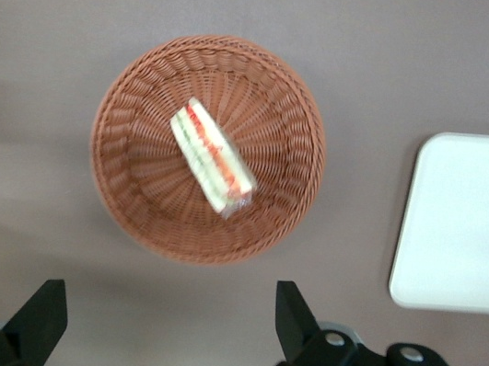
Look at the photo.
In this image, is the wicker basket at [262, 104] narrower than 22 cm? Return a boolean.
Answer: false
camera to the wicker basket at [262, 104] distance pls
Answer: approximately 47.1 cm
